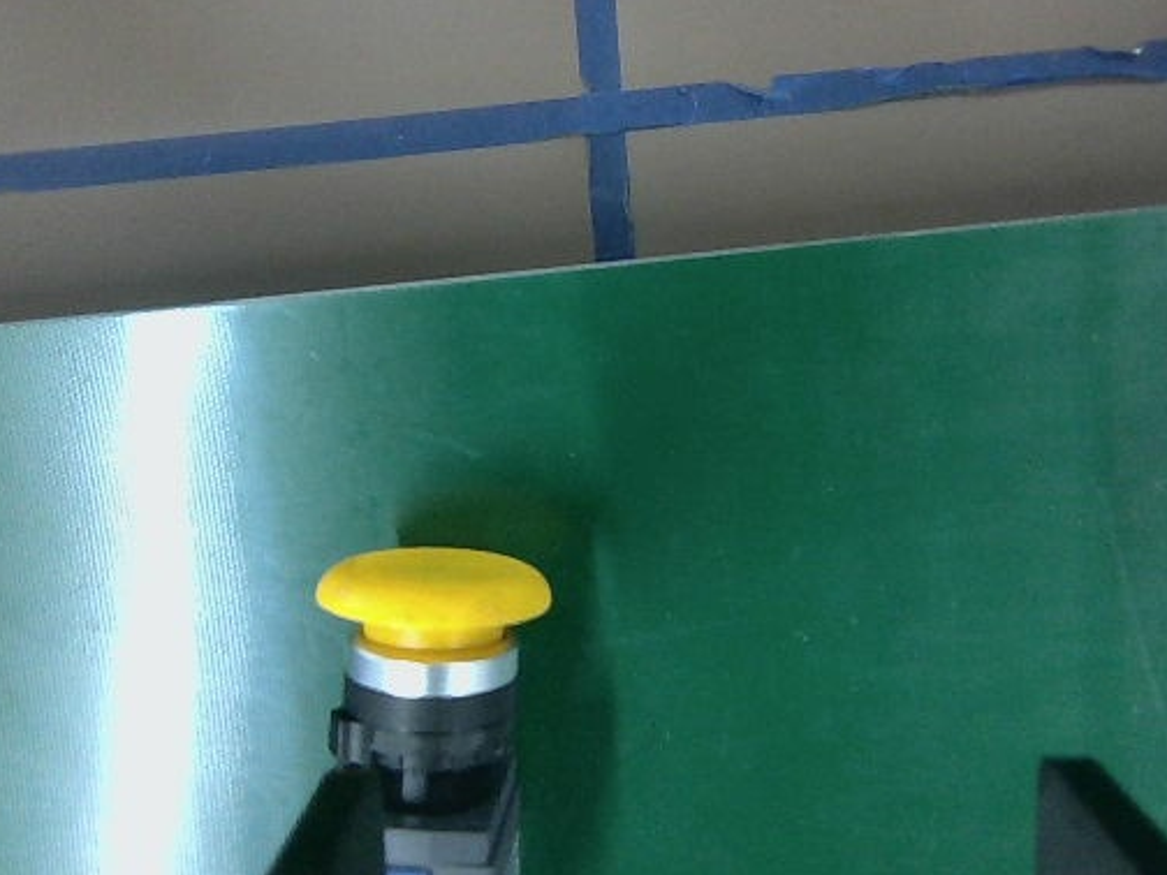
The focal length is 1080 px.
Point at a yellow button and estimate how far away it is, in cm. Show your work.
Position in the image: (420, 600)
Edges: (318, 601), (549, 601)
Size in the image = 549 - 318 = 231 px
True size ≈ 4.1 cm
Depth = focal length · true size / size in the image = 1080 · 4.1 / 231 = 19.2 cm
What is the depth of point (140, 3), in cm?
26.9
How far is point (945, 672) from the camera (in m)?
0.20
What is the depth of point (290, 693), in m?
0.20
